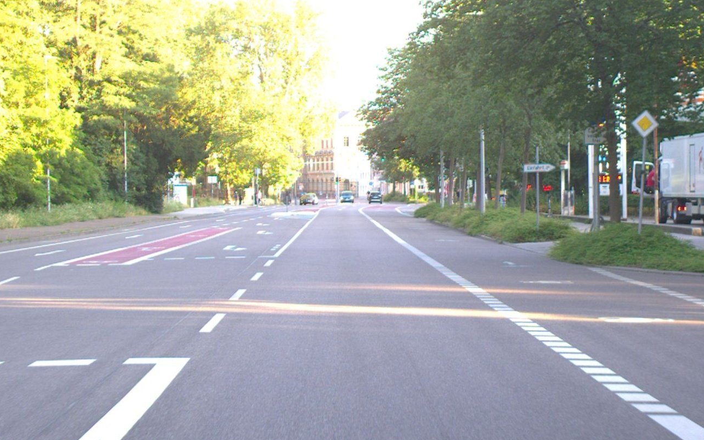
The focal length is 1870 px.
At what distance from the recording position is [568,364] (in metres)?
16.5

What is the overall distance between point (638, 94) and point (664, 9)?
3.40 metres

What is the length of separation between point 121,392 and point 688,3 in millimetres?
26749

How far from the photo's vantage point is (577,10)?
40.2m

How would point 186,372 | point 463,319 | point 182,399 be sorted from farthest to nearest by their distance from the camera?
point 463,319 > point 186,372 > point 182,399

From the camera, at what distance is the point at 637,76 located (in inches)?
1645

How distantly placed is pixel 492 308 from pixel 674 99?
50.7 ft

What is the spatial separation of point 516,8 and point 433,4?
14.0ft

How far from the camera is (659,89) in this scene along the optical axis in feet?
143

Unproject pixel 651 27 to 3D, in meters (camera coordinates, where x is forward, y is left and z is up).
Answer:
(39.06, -6.26, 3.99)

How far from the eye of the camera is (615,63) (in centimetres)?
3972

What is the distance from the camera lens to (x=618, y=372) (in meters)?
16.0

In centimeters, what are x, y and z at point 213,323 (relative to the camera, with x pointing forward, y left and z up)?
(2101, 156, -116)

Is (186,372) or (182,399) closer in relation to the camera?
(182,399)

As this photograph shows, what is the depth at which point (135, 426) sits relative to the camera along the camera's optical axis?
12.0 metres

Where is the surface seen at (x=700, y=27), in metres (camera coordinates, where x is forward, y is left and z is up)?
(41.46, -7.73, 4.23)

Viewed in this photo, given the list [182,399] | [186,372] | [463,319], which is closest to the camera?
[182,399]

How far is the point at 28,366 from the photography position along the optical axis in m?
16.2

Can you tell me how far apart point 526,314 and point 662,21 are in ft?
62.3

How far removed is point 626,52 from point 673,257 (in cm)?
718

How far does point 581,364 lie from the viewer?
16.5m

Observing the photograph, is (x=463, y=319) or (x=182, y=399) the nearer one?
(x=182, y=399)
